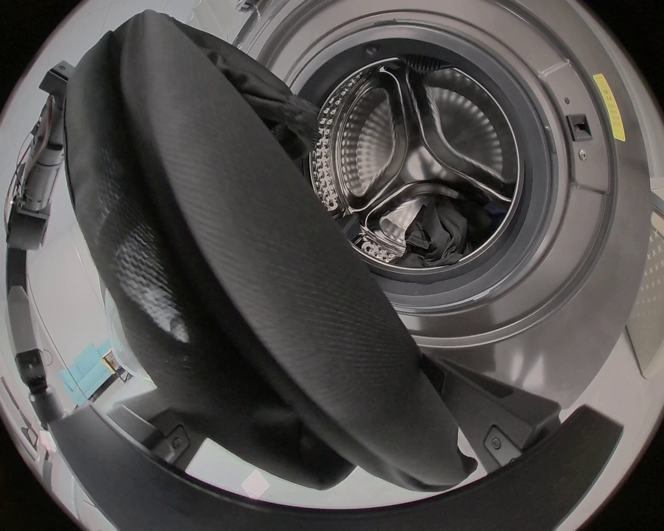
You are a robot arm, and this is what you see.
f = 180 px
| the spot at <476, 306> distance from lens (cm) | 16.5 |
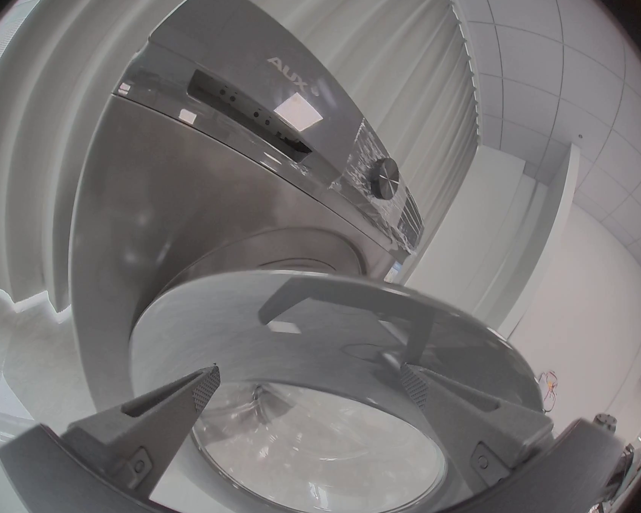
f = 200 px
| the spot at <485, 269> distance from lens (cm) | 204.8 |
